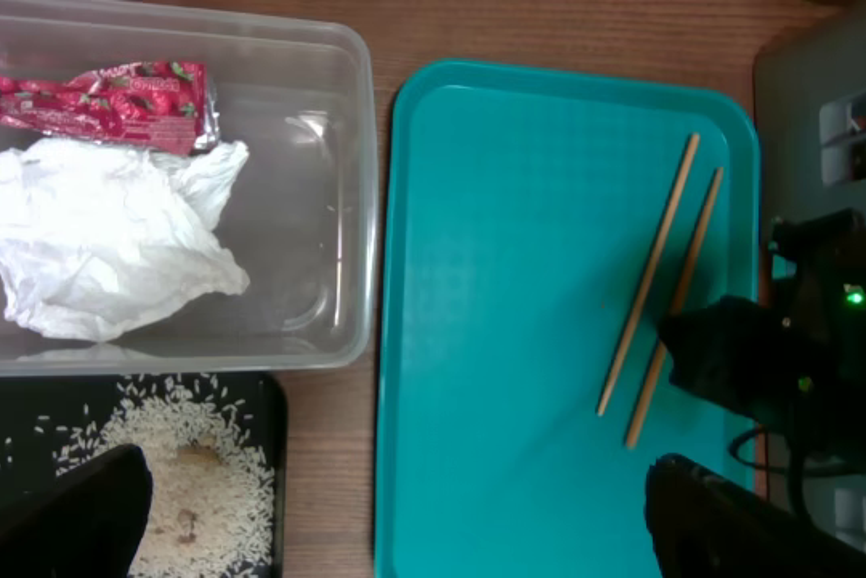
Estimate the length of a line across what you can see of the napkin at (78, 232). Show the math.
Real size ≈ 12.3 cm
Edges: (78, 140), (78, 339)
Size in the image = 339 - 140 = 199 px
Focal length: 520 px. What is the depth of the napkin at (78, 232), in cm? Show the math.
Depth = focal length · real size / size in the image = 520 · 12.3 / 199 = 32.1 cm
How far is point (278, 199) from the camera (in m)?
0.373
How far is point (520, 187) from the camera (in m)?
0.404
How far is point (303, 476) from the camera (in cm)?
37.2
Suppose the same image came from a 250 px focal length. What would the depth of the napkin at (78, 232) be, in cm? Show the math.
Depth = focal length · real size / size in the image = 250 · 12.3 / 199 = 15.5 cm
